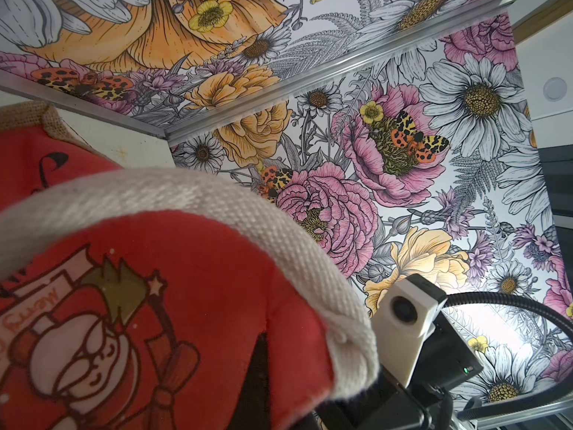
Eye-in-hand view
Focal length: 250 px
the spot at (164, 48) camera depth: 37 centimetres
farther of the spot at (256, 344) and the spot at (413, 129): the spot at (413, 129)
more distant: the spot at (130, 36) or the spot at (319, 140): the spot at (319, 140)
